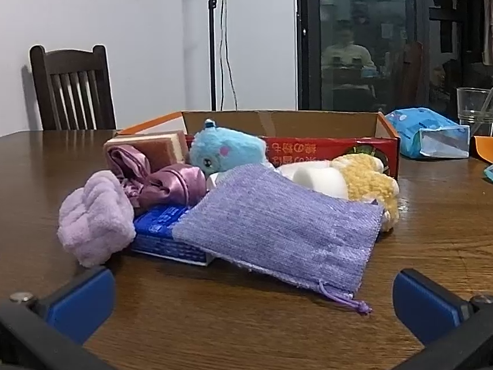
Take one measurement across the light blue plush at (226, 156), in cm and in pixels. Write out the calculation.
Actual size ≈ 4.2 cm
Edges: (221, 171), (237, 130)
Apparent size = sqrt((237 - 221)^2 + (171 - 130)^2) = 44 px
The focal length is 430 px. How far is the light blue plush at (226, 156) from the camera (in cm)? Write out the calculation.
Distance = focal length * actual size / apparent size = 430 * 4.2 / 44 = 41.0 cm
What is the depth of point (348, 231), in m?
0.279
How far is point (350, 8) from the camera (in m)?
2.057
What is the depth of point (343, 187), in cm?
34.1
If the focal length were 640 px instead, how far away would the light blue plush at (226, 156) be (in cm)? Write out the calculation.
Distance = focal length * actual size / apparent size = 640 * 4.2 / 44 = 61.1 cm
